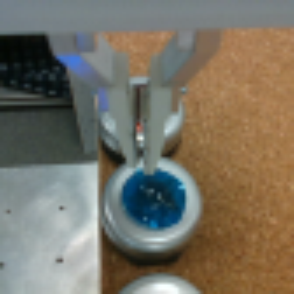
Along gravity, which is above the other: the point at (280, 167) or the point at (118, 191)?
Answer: Of the point at (280, 167) and the point at (118, 191), the point at (118, 191) is higher.
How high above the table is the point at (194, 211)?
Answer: Measured up from the table, the point at (194, 211) is at 0.037 m.
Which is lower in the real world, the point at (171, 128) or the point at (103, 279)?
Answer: The one that's lower is the point at (103, 279).
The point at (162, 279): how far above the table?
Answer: The point at (162, 279) is 0.035 m above the table.
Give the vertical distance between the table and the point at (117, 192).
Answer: The point at (117, 192) is 0.042 m above the table.
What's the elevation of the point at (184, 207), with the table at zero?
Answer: Relative to the table, the height of the point at (184, 207) is 0.041 m.
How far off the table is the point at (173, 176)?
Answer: Relative to the table, the height of the point at (173, 176) is 0.041 m.
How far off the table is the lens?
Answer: The lens's height over the table is 0.268 m.
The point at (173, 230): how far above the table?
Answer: Relative to the table, the height of the point at (173, 230) is 0.038 m.
